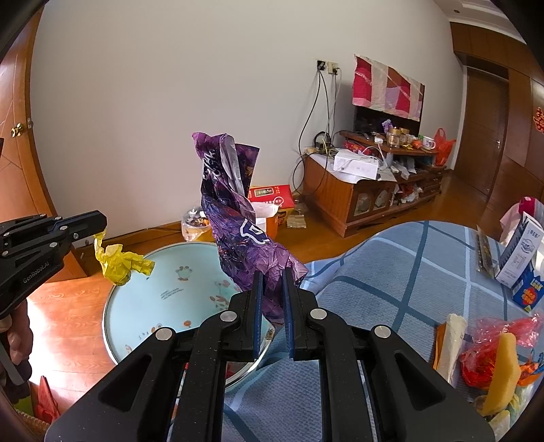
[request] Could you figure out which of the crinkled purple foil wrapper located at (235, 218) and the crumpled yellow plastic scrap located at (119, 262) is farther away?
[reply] the crumpled yellow plastic scrap
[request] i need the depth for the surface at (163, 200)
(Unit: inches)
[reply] I'd estimate 46.0 inches.
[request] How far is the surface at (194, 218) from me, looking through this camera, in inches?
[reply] 44.4 inches.
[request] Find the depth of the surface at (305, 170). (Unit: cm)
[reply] 140.1 centimetres or so.
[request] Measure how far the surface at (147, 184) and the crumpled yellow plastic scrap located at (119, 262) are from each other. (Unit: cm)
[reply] 111.8 centimetres or so.
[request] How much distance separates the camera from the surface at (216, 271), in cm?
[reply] Looks like 32.0 centimetres.
